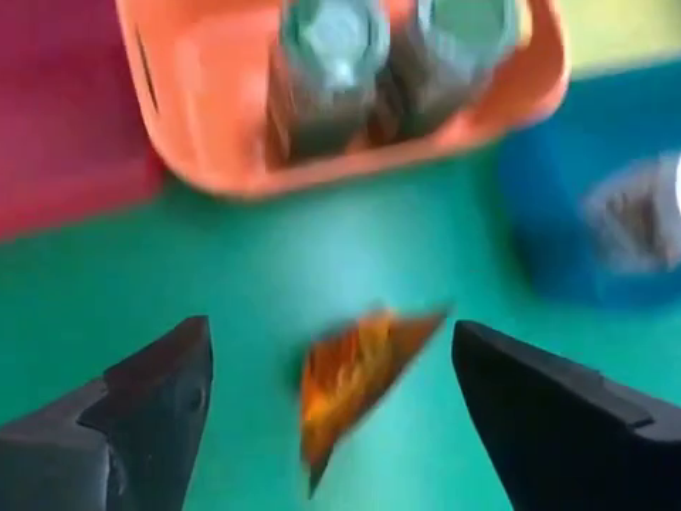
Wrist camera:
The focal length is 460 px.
In what sideways direction, relative to this photo, does the blue tray at x=633, y=112 have to be moved to line up with the gripper?
A: left
B: right
Answer:
A
Express, in the camera's frame, the shift needed to bring the orange tray at x=197, y=41 to the location of the green-lidded jar at x=331, y=50: left/right, up/down, forward/back.
A: right: 2.9 inches, then down: 2.1 inches, then back: 4.2 inches
B: right: 2.9 inches, then up: 2.1 inches, then back: 4.2 inches
C: left: 2.9 inches, then down: 2.1 inches, then back: 4.2 inches
D: left: 2.9 inches, then up: 2.1 inches, then back: 4.2 inches
Answer:
A
To reach where the blue tray at x=633, y=112 sits, must the green-lidded jar move closer to the camera or farther from the camera?
A: closer
B: farther
Answer:
B
